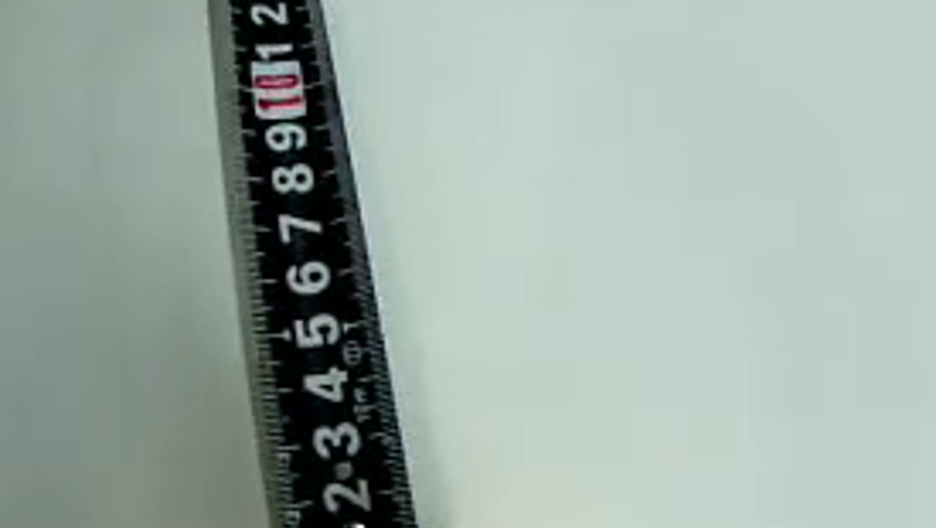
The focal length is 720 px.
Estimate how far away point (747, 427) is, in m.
0.130
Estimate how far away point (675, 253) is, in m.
0.142
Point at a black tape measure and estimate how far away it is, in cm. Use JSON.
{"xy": [328, 417], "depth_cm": 12.2}
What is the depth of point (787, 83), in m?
0.153
